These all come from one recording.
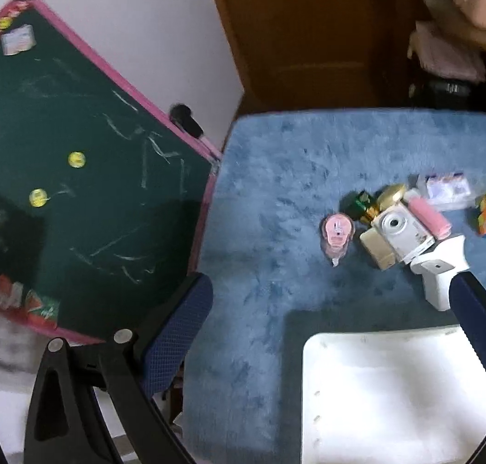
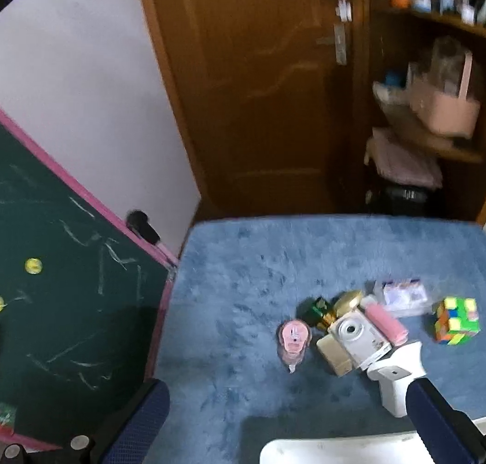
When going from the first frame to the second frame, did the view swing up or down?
up

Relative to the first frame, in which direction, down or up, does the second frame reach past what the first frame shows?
up

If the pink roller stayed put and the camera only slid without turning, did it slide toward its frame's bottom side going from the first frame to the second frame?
no

